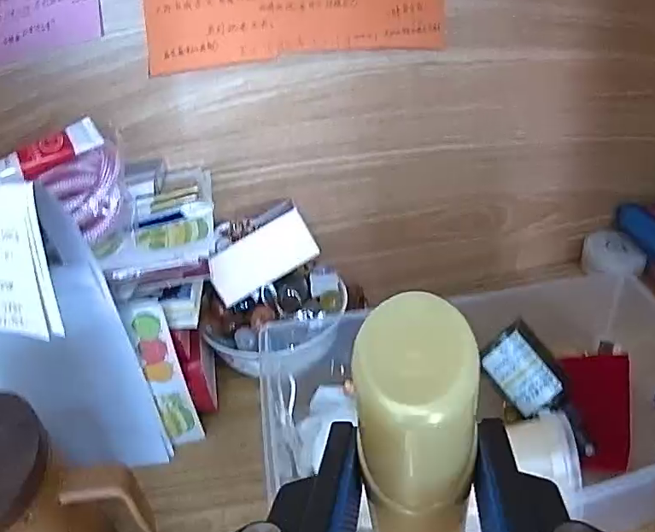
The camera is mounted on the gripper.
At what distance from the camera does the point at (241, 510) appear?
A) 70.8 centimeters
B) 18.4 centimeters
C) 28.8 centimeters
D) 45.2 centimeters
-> C
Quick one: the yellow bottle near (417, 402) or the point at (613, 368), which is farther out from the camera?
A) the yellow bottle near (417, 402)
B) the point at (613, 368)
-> B
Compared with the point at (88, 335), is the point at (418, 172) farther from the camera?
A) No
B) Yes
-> B
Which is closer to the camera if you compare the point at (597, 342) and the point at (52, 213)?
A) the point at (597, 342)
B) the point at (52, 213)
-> B
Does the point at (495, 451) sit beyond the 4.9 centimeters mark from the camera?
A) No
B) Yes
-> B
